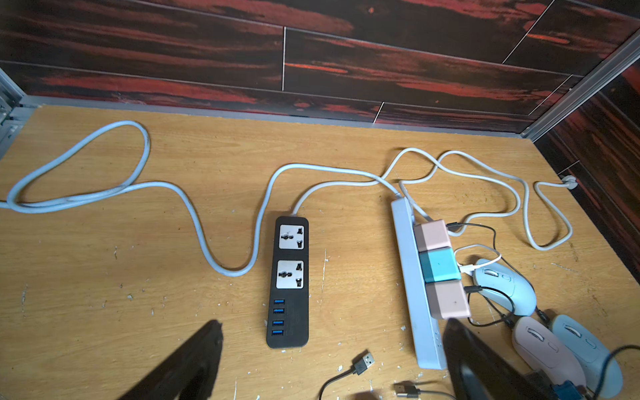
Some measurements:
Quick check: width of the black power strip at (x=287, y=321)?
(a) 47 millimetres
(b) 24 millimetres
a
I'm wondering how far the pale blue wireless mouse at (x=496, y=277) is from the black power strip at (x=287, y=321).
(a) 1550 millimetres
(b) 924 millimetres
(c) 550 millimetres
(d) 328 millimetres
d
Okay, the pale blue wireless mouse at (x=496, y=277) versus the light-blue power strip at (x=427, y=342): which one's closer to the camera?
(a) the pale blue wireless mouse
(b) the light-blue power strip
b
